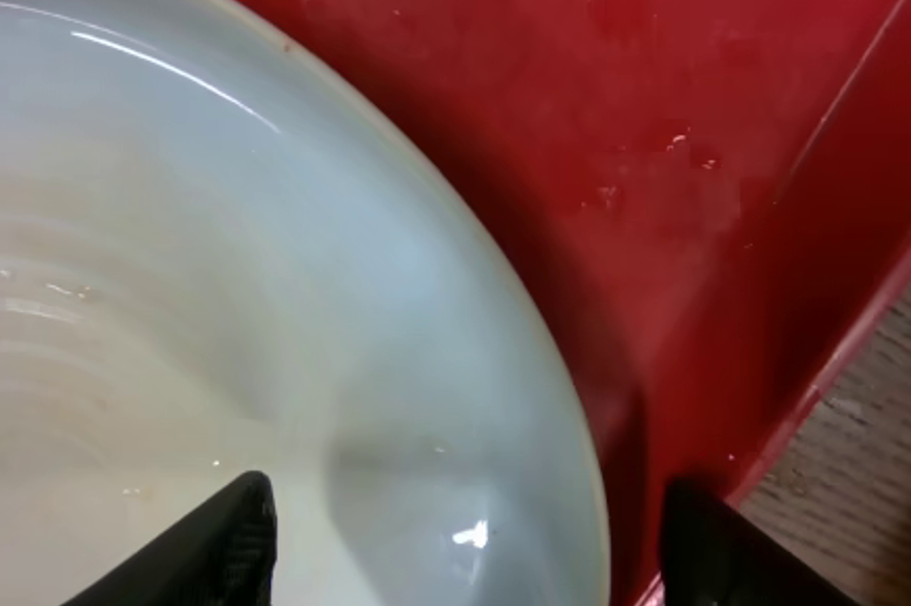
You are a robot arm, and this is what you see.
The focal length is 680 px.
Query: Say whether I should move up or down, in my camera's view, to point at the wet red tray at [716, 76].
[A] down
[B] up
Result: B
